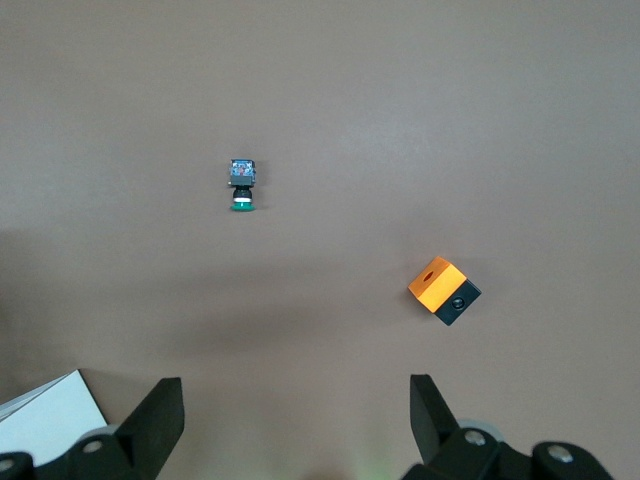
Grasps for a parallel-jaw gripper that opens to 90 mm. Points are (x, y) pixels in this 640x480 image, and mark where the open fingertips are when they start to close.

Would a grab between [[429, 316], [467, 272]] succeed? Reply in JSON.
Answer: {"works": true}

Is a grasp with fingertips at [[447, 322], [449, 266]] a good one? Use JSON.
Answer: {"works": false, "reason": "finger_hits_object"}

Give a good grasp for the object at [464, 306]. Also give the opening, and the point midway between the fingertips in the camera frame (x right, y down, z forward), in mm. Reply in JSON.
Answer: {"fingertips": [[424, 310], [460, 266]], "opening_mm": 86, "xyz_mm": [184, 72, 593]}

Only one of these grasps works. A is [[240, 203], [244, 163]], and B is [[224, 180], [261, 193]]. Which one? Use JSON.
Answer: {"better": "B", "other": "too_narrow"}

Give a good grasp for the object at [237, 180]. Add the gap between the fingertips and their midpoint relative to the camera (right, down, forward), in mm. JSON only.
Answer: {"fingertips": [[227, 184], [262, 185]], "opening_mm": 57, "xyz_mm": [-124, -90, 619]}

